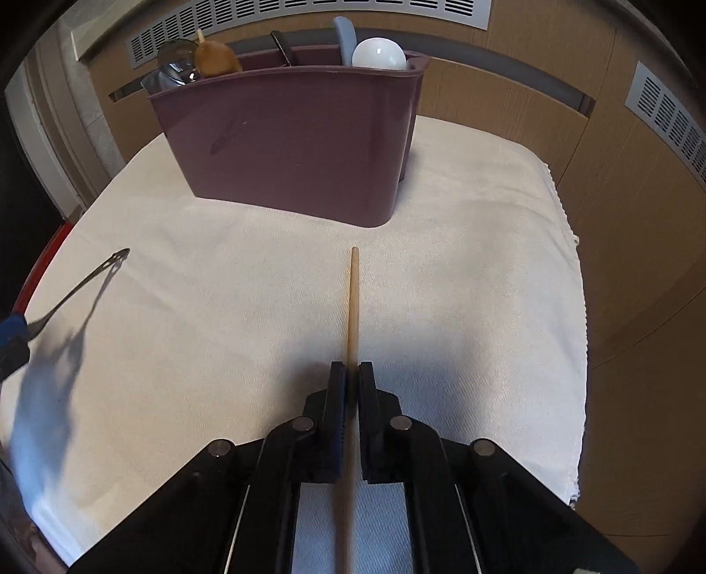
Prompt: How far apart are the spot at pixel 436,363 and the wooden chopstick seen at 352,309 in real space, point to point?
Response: 5.1 centimeters

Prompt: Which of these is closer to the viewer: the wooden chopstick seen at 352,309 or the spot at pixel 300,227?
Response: the wooden chopstick seen at 352,309

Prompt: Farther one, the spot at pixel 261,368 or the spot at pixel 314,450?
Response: the spot at pixel 261,368

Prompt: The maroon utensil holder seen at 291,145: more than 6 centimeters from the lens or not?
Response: yes

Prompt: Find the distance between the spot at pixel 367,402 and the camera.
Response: 9.0 centimeters

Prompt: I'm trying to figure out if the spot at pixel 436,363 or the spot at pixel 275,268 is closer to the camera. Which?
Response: the spot at pixel 436,363

